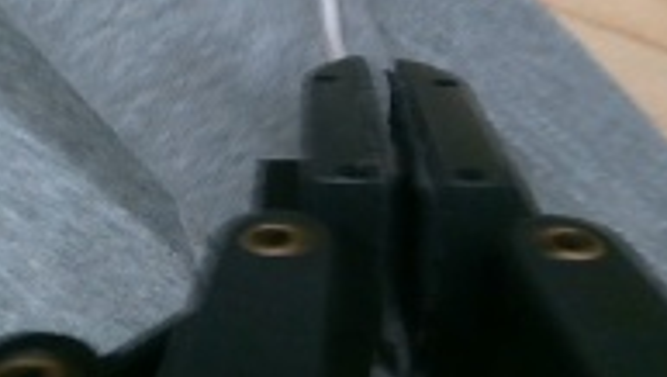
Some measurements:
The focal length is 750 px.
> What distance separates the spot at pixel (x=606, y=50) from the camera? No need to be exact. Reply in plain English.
Roughly 14cm.
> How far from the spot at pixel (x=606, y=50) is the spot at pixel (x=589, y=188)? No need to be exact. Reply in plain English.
Close to 4cm.
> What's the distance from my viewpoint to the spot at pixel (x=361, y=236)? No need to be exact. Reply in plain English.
About 8cm.
